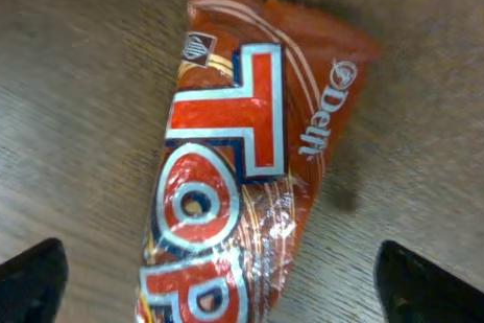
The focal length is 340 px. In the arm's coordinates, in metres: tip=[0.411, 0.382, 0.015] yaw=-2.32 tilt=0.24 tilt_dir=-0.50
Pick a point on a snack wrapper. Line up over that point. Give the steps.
Snack wrapper: at (271, 70)
Where the gripper would land: (218, 255)
Gap right in the image ~ 0.014 m
Gap up in the image ~ 0.053 m
Image right, in the arm's axes = (cos(yaw), sin(yaw)) = (cos(-2.32), sin(-2.32)) = (-0.681, -0.732)
Image up, in the arm's axes = (-sin(yaw), cos(yaw)) = (0.732, -0.681)
Move = gap right * image right + gap up * image up = 0.014 * (-0.681, -0.732) + 0.053 * (0.732, -0.681) = (0.029, -0.046) m
New position = tip + move = (0.411, 0.382) + (0.029, -0.046) = (0.440, 0.336) m
Distance to move = sqrt(0.029**2 + (-0.046)**2) = 0.054 m
Lined up to begin with (within 0.02 m)? 0.054 >= 0.02, so no
